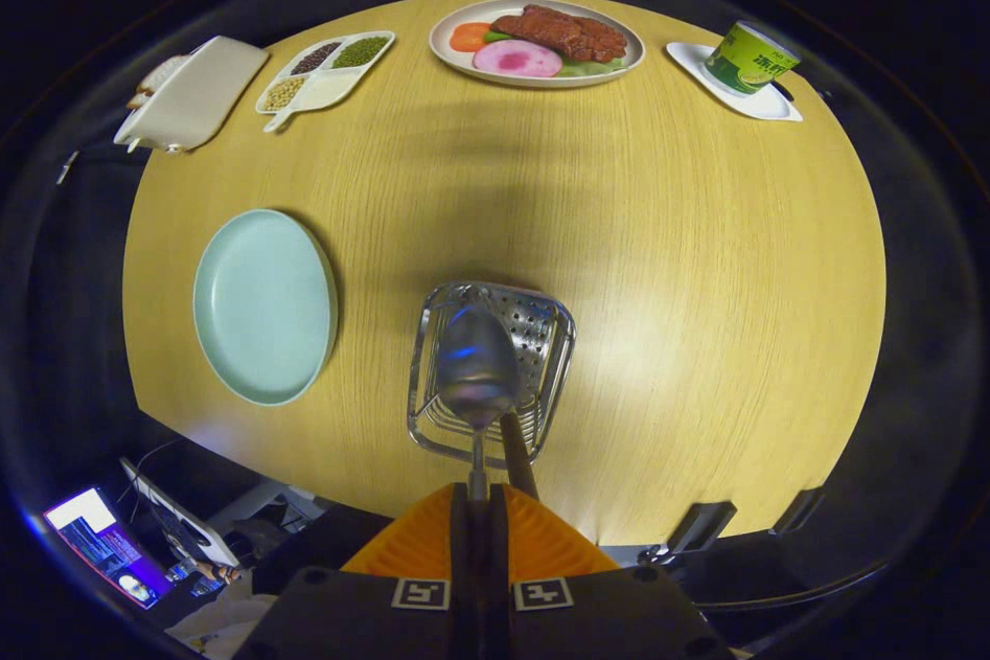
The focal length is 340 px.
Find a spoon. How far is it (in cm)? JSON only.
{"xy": [477, 354], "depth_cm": 14.7}
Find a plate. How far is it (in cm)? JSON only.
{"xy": [262, 303], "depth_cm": 28.5}
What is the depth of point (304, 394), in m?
0.31
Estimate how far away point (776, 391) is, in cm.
22.2
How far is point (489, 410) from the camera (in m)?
0.15
